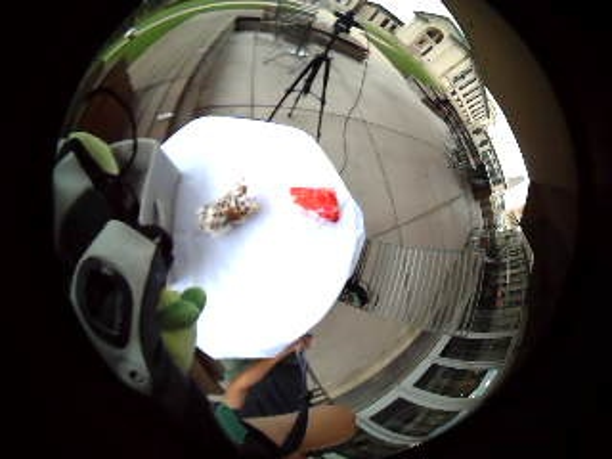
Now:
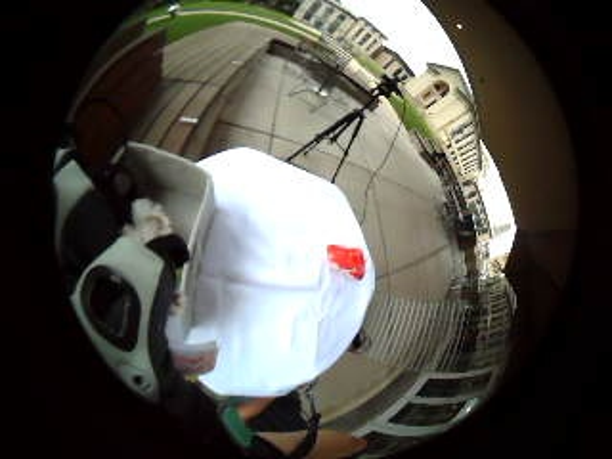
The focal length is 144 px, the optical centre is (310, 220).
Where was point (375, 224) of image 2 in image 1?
[379, 177]
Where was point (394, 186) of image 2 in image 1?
[396, 135]
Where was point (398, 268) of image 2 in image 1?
[408, 221]
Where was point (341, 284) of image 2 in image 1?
[314, 228]
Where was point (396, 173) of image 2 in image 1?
[398, 123]
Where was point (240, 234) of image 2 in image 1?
[200, 192]
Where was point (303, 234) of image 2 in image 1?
[262, 181]
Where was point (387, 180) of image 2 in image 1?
[387, 130]
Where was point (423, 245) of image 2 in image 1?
[435, 196]
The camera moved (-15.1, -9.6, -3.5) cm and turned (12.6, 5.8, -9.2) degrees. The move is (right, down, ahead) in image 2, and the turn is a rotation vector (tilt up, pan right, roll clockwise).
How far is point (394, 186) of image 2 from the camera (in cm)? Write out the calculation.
In image 1: (396, 135)
Lens distortion: too large to triangulate
Estimated depth ≈ 243.7 cm
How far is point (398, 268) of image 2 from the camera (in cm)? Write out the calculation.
In image 1: (408, 221)
Lens distortion: too large to triangulate
Estimated depth ≈ 182.0 cm
